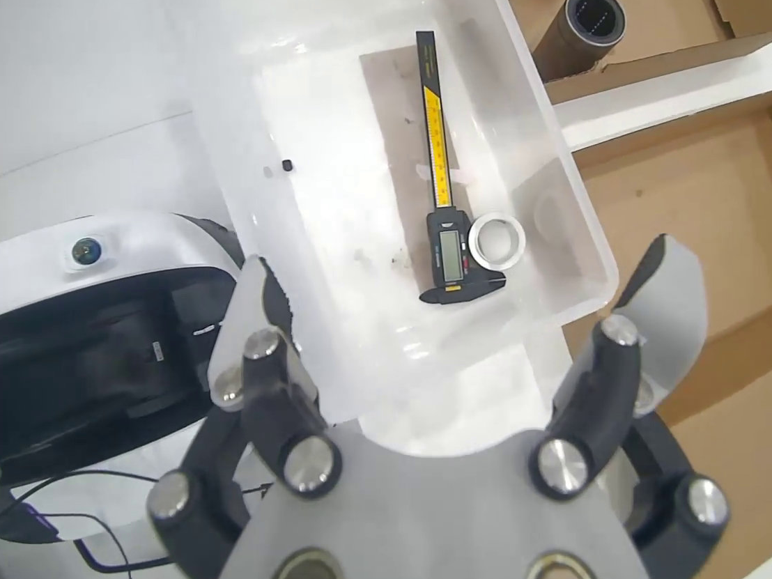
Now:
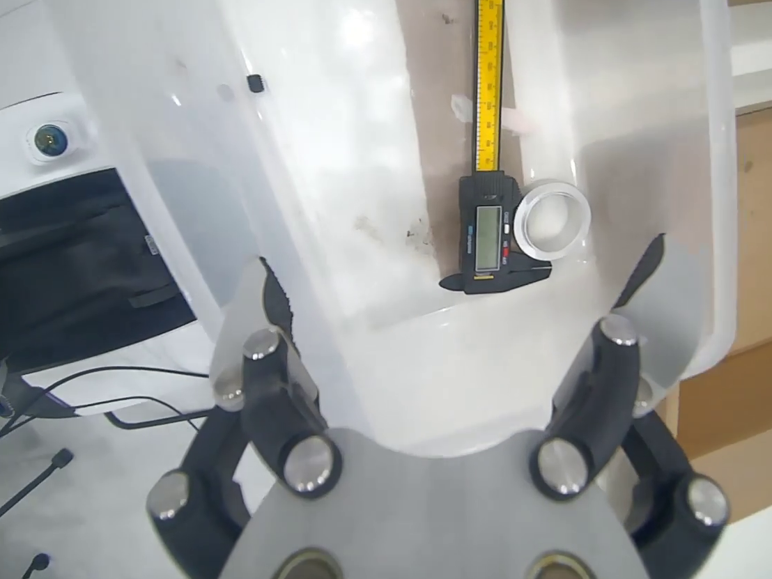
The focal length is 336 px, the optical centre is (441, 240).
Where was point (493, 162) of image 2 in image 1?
[448, 202]
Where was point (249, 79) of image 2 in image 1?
[283, 162]
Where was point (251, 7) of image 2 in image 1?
[286, 122]
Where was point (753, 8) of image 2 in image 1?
[608, 93]
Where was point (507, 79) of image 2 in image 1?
[451, 151]
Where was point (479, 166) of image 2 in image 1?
[439, 205]
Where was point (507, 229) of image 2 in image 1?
[464, 247]
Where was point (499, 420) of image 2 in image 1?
[490, 436]
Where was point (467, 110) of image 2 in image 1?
[426, 172]
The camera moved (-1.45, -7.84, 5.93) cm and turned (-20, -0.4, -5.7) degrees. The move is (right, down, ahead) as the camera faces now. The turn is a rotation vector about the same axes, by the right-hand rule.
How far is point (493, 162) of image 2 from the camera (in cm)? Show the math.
Match in image 1: (448, 202)
Lens distortion: small
Corrected for the turn = (448, 202) rotated by (20, 0.4, 5.7) degrees = (462, 74)
Shift in y = 74 − 162 = -88 px
Pixels from centre = 74 − 240 = -166 px
Depth = (focal length × move down − pixels from centre × move ahead) ÷ shift = (336 × (-7.84) − (-166) × 5.93) ÷ (-88) = (-2634.24 − (-984.38)) ÷ (-88) = -1649.86 ÷ (-88) = 18.7 cm
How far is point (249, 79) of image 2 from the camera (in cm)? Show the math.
Match in image 1: (283, 162)
Lens distortion: small
Corrected for the turn = (283, 162) rotated by (20, 0.4, 5.7) degrees = (275, 3)
Shift in y = 3 − 79 = -76 px
Pixels from centre = 3 − 240 = -237 px
Depth = (focal length × move down − pixels from centre × move ahead) ÷ shift = (336 × (-7.84) − (-237) × 5.93) ÷ (-76) = (-2634.24 − (-1405.41)) ÷ (-76) = -1228.83 ÷ (-76) = 16.2 cm
